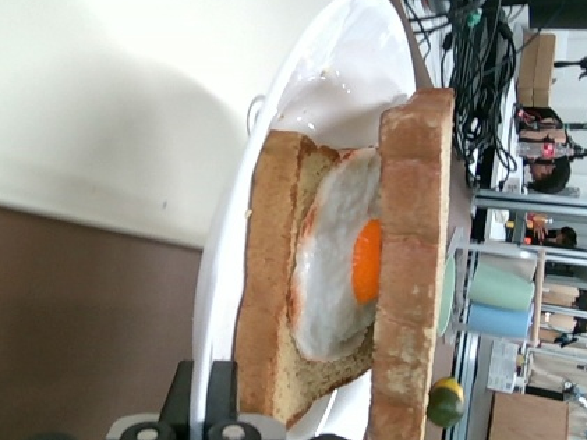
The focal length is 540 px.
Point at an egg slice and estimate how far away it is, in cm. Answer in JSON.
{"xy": [335, 283], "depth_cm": 18.4}
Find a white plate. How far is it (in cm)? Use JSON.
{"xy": [347, 71], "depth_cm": 19.5}
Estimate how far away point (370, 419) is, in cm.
17.3
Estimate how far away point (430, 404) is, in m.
0.916
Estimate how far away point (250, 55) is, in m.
0.347
